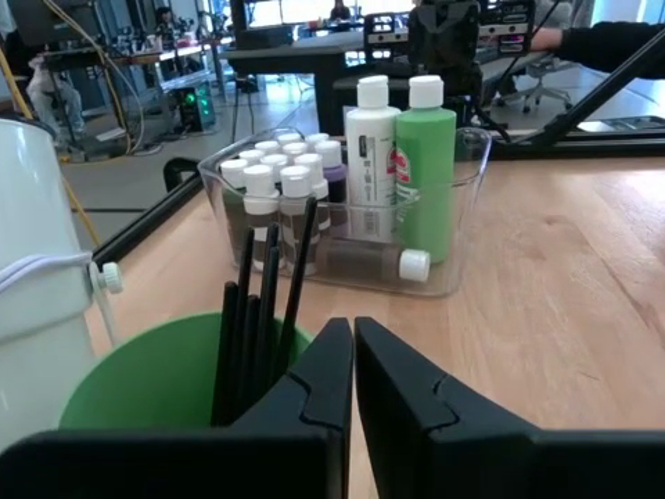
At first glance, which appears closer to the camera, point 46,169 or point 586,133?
point 46,169

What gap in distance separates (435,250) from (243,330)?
261 mm

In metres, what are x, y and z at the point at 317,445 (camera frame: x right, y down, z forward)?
(-0.001, 0.016, 0.036)

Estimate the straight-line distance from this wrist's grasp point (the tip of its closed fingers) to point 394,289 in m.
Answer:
0.300

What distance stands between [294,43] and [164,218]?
2.973ft

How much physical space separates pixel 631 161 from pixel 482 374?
519 millimetres

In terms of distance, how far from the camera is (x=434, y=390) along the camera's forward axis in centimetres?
7.0

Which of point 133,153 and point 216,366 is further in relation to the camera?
point 133,153

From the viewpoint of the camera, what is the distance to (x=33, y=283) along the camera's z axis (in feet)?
0.607

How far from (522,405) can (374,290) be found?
0.528 feet

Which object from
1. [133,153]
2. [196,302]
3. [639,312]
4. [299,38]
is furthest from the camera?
[133,153]

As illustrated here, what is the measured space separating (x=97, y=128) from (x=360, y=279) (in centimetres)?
491.7

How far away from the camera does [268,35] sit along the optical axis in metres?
1.267

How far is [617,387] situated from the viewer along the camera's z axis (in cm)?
29.0

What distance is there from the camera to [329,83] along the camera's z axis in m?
1.172

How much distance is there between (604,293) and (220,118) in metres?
5.013

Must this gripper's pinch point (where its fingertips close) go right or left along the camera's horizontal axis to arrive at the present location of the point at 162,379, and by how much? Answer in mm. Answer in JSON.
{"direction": "left", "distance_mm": 71}

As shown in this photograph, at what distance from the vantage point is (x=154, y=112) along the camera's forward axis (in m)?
4.615

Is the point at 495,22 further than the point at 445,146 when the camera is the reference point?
Yes

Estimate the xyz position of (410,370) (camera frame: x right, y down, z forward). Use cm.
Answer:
(1.3, 2.1, 7.7)

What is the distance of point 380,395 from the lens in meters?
0.081

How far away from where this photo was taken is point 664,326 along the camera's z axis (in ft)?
1.110

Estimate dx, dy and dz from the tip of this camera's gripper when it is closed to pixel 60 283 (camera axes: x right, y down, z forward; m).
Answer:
(-0.130, -0.004, 0.091)

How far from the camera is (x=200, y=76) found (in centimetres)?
470.9

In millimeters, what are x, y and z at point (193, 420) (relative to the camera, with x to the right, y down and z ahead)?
(-58, 71, 182)

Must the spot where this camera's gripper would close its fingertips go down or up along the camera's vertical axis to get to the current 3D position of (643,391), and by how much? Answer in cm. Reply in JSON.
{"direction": "down", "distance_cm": 6.7}

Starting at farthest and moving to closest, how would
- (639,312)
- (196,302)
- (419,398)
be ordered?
(196,302), (639,312), (419,398)
